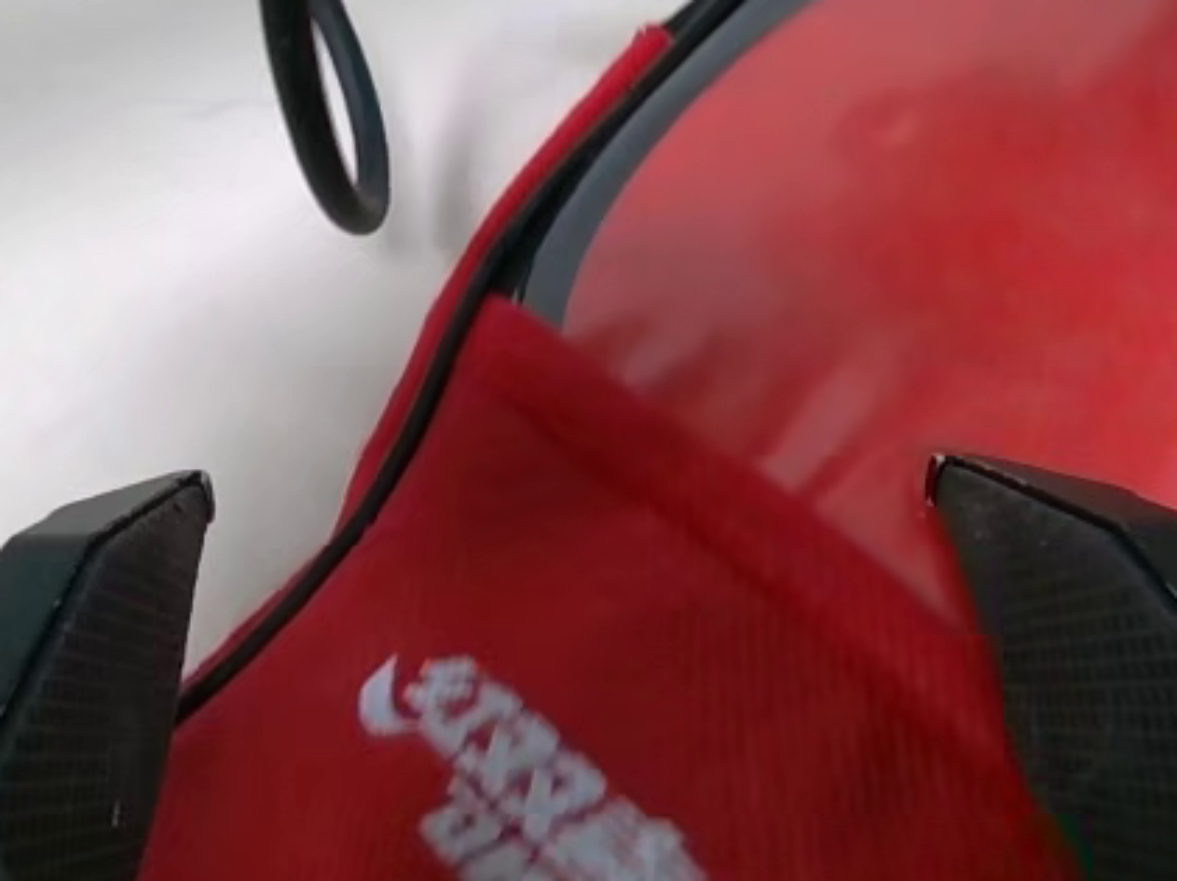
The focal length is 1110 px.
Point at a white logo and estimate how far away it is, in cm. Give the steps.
Position in the image: (557, 857)
Opposite edges: (453, 870), (570, 753)
Apparent size = sqrt((570 - 453)^2 + (870 - 753)^2) = 165 px
Actual size ≈ 1.5 cm
Distance from the camera = focal length * actual size / apparent size = 1110 * 1.5 / 165 = 10.1 cm
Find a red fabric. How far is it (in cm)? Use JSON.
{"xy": [761, 692], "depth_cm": 10.1}
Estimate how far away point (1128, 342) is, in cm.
11.0
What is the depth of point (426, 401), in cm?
12.7
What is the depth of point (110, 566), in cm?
7.8
